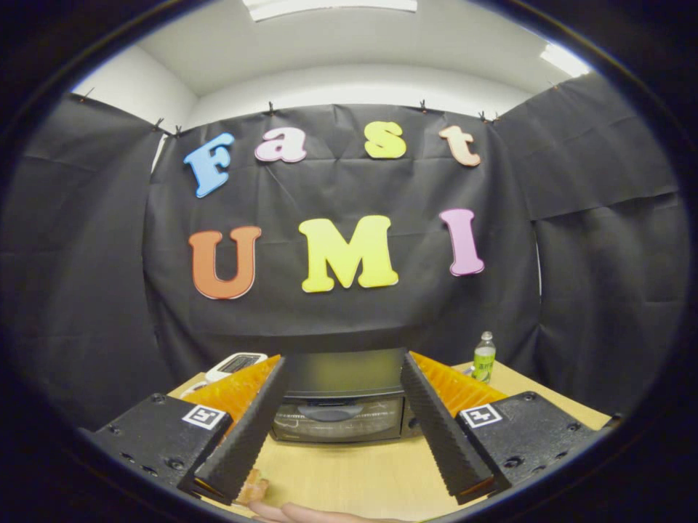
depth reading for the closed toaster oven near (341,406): 0.327 m
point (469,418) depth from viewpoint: 0.059 m
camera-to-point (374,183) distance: 0.973 m
